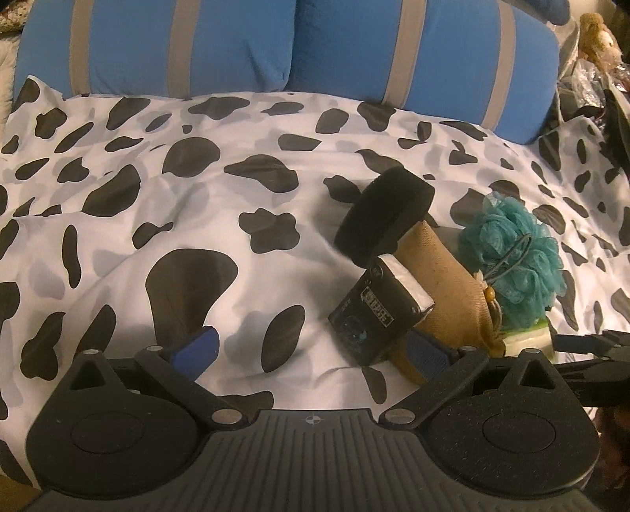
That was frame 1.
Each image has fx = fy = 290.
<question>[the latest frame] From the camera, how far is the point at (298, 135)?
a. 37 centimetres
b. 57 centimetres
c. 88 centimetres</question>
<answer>a.</answer>
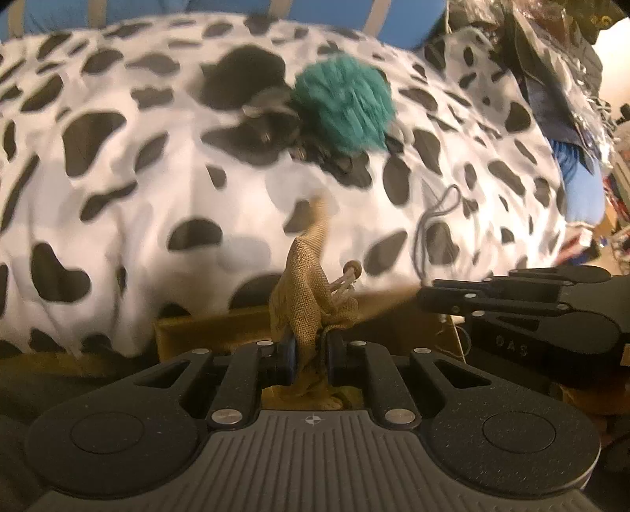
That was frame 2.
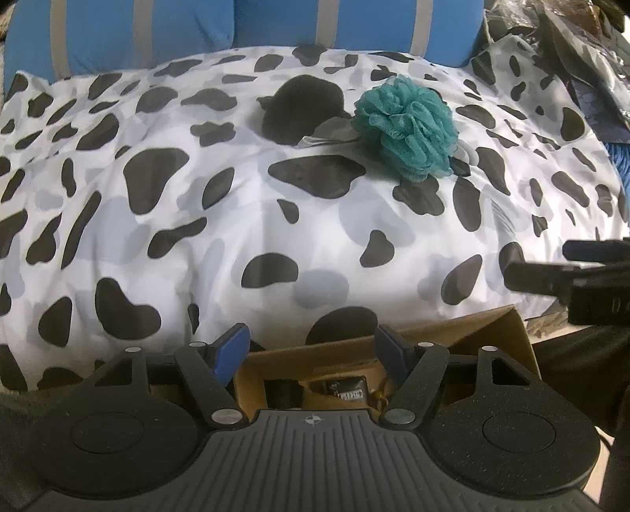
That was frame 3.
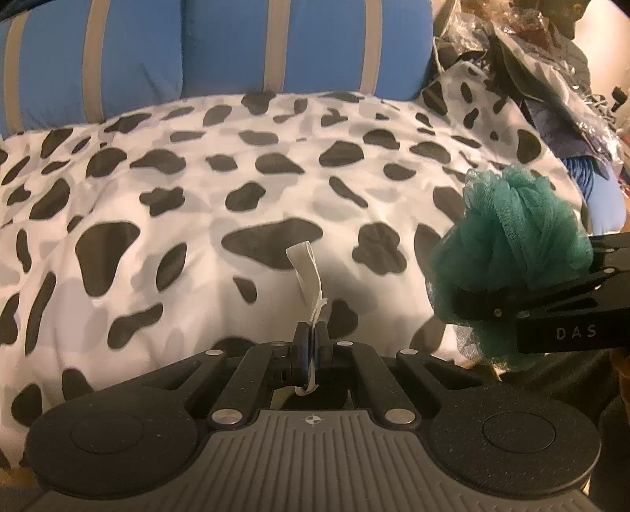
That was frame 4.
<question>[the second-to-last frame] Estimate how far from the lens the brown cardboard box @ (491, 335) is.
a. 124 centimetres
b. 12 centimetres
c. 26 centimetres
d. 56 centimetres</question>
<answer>c.</answer>
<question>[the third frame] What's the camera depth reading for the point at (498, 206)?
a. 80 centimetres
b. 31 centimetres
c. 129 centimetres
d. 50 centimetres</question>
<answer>b.</answer>
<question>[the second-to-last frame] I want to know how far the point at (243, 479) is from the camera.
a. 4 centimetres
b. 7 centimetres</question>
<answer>a.</answer>
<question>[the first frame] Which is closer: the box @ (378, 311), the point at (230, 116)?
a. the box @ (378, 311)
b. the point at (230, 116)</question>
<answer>a.</answer>
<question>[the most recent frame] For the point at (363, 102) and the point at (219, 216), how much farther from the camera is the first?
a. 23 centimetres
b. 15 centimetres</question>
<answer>a.</answer>
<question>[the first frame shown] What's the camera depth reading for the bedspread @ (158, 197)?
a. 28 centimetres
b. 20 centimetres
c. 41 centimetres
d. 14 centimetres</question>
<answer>a.</answer>
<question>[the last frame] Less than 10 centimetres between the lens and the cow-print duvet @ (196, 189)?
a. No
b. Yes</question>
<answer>a.</answer>
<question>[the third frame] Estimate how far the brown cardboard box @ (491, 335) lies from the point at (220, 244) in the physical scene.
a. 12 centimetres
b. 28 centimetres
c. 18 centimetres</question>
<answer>b.</answer>
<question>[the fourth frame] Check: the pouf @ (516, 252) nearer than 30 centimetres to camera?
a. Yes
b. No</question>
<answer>a.</answer>
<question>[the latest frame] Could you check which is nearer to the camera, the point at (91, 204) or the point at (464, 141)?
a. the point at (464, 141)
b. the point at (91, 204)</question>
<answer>b.</answer>
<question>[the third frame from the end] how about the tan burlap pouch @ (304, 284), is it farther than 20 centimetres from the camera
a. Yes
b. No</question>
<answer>b.</answer>
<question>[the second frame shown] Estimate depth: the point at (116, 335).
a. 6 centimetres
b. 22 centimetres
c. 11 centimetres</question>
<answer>b.</answer>
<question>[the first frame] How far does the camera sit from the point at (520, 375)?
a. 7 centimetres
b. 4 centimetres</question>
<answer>a.</answer>
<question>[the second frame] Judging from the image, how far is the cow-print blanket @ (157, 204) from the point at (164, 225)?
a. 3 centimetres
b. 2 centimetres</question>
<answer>b.</answer>
